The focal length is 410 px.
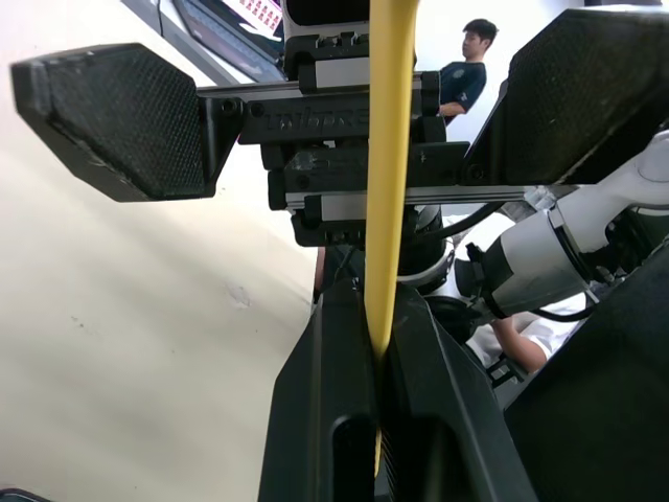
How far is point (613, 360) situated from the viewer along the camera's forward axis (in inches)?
7.94

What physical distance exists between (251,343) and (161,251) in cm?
8.8

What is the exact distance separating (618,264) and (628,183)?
52 mm

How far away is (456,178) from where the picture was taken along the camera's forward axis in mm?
116

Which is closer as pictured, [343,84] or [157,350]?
[343,84]

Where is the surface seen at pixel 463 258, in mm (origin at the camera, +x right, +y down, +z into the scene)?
(109, 8, 333)

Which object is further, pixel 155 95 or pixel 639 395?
pixel 639 395

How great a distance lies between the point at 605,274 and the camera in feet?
0.869

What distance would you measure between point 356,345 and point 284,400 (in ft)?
0.045

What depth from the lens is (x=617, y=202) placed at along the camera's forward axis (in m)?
0.249

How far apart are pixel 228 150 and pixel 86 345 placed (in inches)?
5.69

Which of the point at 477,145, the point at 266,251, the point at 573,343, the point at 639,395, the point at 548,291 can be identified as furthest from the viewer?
the point at 266,251

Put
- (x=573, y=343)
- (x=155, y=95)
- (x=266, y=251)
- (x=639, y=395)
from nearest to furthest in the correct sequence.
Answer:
(x=155, y=95), (x=639, y=395), (x=573, y=343), (x=266, y=251)

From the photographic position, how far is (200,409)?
21.7 cm

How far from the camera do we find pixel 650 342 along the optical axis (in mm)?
191

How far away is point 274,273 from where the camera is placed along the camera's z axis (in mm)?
362

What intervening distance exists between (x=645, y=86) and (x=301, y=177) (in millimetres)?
80

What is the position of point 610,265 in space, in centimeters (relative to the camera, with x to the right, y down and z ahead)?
(18.3, 1.1, 26.0)

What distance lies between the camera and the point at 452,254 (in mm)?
309

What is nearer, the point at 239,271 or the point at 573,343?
the point at 573,343

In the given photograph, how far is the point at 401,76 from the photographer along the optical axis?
0.053 metres

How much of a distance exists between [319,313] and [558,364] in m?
0.208

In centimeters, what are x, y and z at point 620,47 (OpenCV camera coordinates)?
(5.5, -3.8, 7.5)
